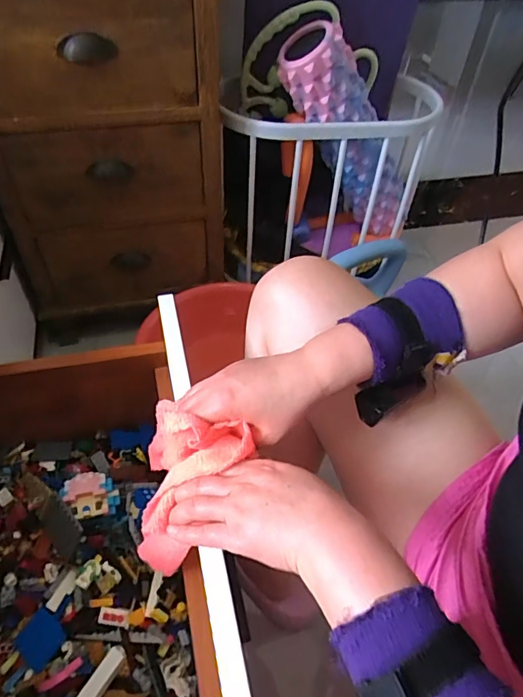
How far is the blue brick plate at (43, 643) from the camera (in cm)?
54.3
